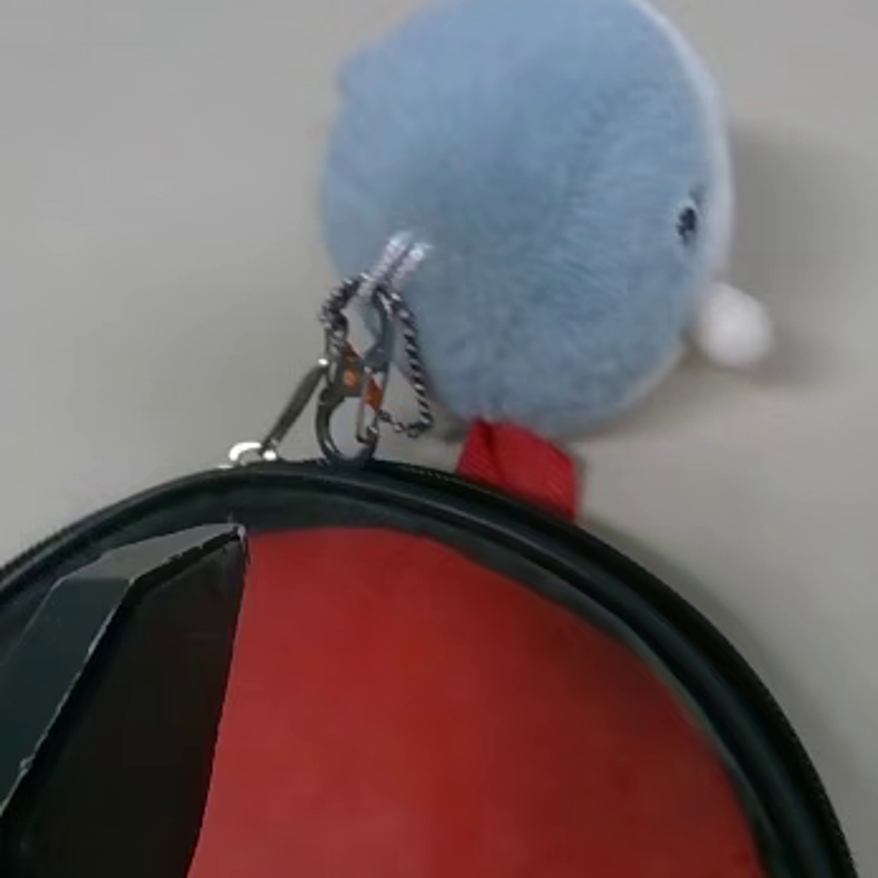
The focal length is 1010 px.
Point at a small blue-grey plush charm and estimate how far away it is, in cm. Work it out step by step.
Position in the image: (532, 307)
Edge pixels: (403, 24), (674, 358)
Size in the image = sqrt((674 - 403)^2 + (358 - 24)^2) = 430 px
Real size: about 7.6 cm
Distance from the camera = focal length * real size / size in the image = 1010 * 7.6 / 430 = 17.9 cm
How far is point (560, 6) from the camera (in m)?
0.166
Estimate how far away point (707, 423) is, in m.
0.191
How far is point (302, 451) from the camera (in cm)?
20.7
